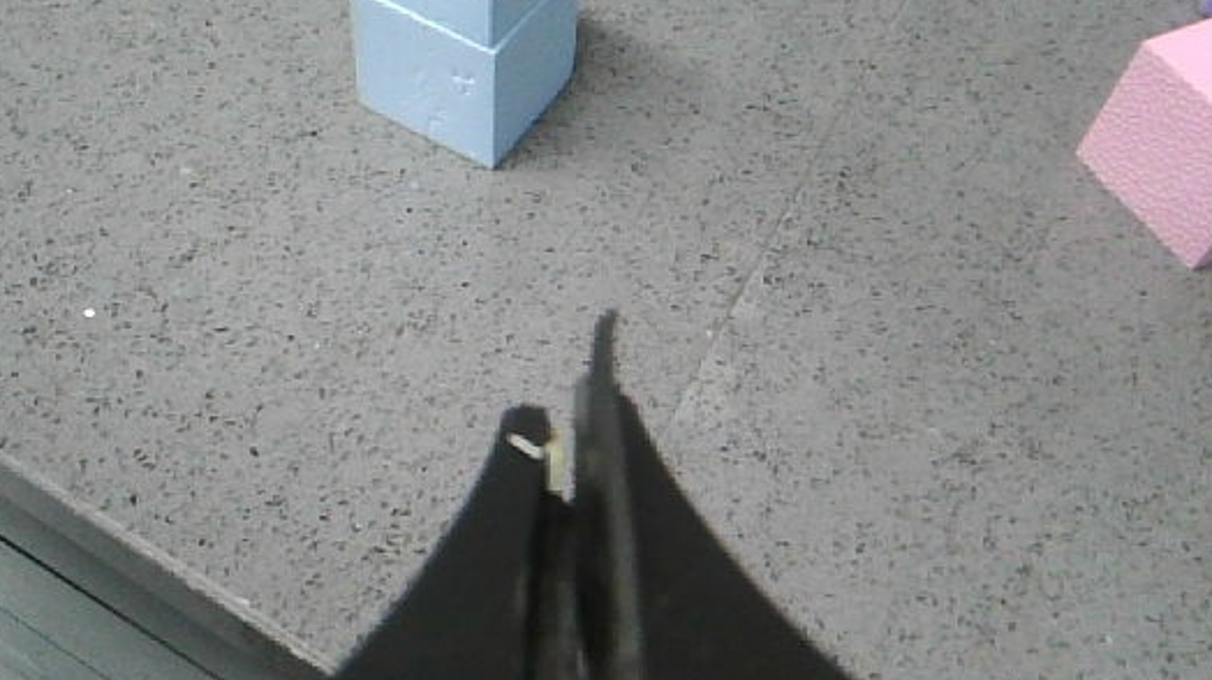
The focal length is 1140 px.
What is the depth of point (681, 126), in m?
0.44
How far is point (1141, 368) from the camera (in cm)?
37.8
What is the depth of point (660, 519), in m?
0.09
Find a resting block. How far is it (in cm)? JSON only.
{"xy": [1192, 142], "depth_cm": 39.0}
